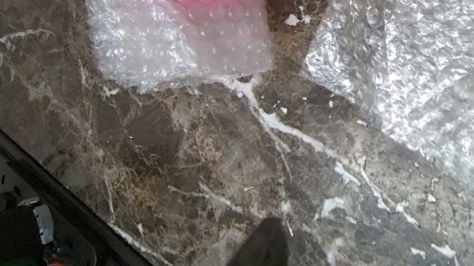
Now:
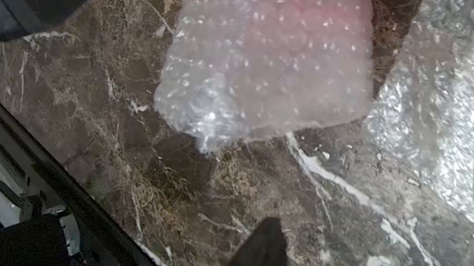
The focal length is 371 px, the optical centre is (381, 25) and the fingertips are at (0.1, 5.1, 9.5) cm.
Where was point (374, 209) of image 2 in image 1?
[328, 153]
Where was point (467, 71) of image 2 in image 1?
[396, 7]
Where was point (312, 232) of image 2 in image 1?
[273, 185]
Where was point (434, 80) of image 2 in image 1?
[366, 18]
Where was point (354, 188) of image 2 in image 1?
[310, 137]
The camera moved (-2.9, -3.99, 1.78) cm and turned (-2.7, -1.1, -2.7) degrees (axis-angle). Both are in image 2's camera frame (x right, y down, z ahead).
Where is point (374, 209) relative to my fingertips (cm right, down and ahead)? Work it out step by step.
Match in image 1: (328, 153)
Lens distortion: small
Corrected for the turn = (328, 153) rotated by (2.7, 1.1, 2.7) degrees = (331, 131)
Disparity in y = 131 - 209 = -78 px
Pixels from centre = 131 - 25 = 106 px
Depth = (focal length * move down - pixels from centre * move ahead) / disparity = (371 * (-3.99) - 106 * 1.78) / (-78) = (-1480.29 - 188.68) / (-78) = -1668.97 / (-78) = 21.4 cm
Right of the camera ~ -0.4 cm
Down from the camera ~ 9.9 cm
From the fingertips = (right, down, depth) - fingertips = (-0.4, 9.9, 21.4) - (0.1, 5.1, 9.5) = (-0.5, 4.8, 11.9) cm
Between the fingers? no
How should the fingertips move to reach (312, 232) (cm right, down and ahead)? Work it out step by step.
Match in image 1: (273, 185)
Lens distortion: small
Corrected for the turn = (273, 185) rotated by (2.7, 1.1, 2.7) degrees = (276, 159)
Disparity in y = 159 - 232 = -73 px
Pixels from centre = 159 - 25 = 134 px
Depth = (focal length * move down - pixels from centre * move ahead) / disparity = (371 * (-3.99) - 134 * 1.78) / (-73) = (-1480.29 - 238.52) / (-73) = -1718.81 / (-73) = 23.5 cm
Right of the camera ~ -4.4 cm
Down from the camera ~ 12.2 cm
From the fingertips = (right, down, depth) - fingertips = (-4.4, 12.2, 23.5) - (0.1, 5.1, 9.5) = (-4.5, 7.1, 14.0) cm
Between the fingers? no
